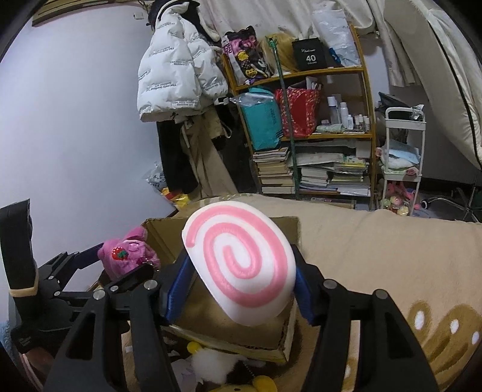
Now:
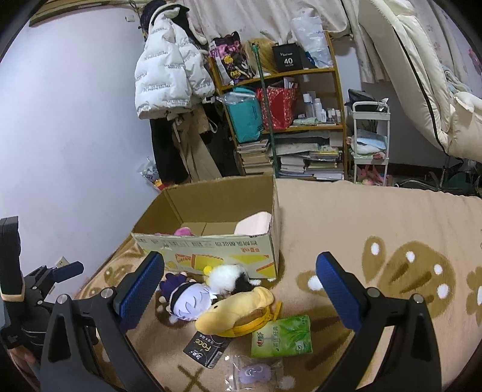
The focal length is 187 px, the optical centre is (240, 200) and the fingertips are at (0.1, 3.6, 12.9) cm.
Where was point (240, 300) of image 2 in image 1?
out of view
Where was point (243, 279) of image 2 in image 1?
[240, 366]
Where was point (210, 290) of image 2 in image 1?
[195, 373]
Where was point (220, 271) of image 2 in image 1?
[207, 358]
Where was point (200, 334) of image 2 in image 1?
out of view
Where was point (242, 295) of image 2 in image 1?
[239, 387]
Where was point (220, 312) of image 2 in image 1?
out of view
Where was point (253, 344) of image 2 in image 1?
out of view
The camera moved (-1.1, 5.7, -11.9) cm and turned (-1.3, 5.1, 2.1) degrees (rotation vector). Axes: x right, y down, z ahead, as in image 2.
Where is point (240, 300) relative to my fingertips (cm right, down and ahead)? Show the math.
Same point in image 1: out of view, so can't triangulate
Estimated depth ≈ 21.0 cm
Right of the camera ≈ 0.0 cm
Down from the camera ≈ 12.5 cm
From the fingertips = (right, down, depth) − fingertips = (0.0, 12.5, 21.0) − (0.1, 3.6, 12.9) = (-0.1, 8.9, 8.1) cm
Between the fingers? no
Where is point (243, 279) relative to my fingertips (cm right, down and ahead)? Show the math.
Same point in image 1: (240, 366)
Lens distortion: too large to triangulate
Estimated depth ≈ 25.5 cm
Right of the camera ≈ 0.4 cm
Down from the camera ≈ 11.5 cm
From the fingertips = (right, down, depth) − fingertips = (0.4, 11.5, 25.5) − (0.1, 3.6, 12.9) = (0.3, 7.9, 12.6) cm
Between the fingers? no
